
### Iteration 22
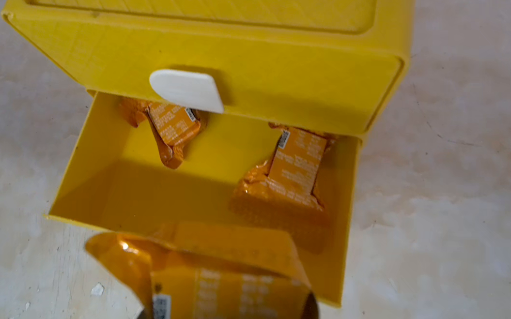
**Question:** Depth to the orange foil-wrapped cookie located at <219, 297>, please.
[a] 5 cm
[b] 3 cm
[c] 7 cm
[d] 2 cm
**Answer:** [c] 7 cm

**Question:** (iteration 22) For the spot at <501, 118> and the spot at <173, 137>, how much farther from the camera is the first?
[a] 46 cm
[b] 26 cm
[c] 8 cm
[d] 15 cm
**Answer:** [c] 8 cm

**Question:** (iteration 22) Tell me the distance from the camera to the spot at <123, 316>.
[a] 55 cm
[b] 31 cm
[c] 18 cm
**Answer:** [b] 31 cm


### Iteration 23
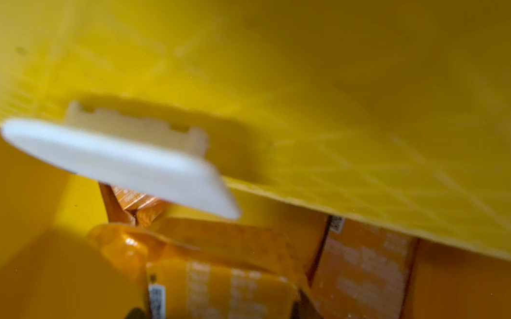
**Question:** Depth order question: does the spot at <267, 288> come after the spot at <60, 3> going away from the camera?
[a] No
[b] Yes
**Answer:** [b] Yes

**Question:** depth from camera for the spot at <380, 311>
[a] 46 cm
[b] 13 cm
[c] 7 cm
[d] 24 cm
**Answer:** [b] 13 cm

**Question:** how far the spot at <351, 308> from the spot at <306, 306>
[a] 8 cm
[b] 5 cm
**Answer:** [b] 5 cm

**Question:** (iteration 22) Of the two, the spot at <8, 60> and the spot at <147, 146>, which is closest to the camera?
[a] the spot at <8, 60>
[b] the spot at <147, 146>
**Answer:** [b] the spot at <147, 146>

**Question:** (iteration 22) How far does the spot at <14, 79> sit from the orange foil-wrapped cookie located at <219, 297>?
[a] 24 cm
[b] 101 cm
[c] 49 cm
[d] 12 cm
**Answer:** [c] 49 cm


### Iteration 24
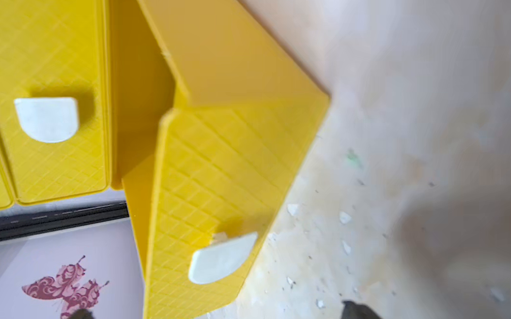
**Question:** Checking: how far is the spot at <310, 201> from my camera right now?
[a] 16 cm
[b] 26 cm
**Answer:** [a] 16 cm

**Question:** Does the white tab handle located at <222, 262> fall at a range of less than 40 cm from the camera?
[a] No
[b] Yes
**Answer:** [b] Yes

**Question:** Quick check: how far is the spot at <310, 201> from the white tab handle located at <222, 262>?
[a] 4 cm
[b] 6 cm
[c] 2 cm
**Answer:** [b] 6 cm

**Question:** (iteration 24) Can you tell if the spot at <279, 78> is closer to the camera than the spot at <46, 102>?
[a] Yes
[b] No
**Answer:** [a] Yes

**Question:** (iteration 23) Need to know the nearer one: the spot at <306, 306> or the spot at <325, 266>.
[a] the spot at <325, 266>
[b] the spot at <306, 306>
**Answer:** [b] the spot at <306, 306>

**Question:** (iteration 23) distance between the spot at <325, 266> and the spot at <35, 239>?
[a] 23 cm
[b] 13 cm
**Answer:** [b] 13 cm

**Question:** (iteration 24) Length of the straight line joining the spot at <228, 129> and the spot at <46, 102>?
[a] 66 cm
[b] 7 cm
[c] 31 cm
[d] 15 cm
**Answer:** [d] 15 cm

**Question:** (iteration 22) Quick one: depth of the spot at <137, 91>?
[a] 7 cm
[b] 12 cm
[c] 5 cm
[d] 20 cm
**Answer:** [d] 20 cm

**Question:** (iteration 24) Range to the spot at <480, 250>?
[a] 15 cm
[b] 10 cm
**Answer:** [b] 10 cm

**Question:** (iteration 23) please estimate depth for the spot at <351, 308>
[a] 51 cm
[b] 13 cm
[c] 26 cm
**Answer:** [b] 13 cm

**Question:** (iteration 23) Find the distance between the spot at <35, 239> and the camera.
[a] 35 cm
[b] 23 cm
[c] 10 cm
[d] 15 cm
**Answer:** [d] 15 cm

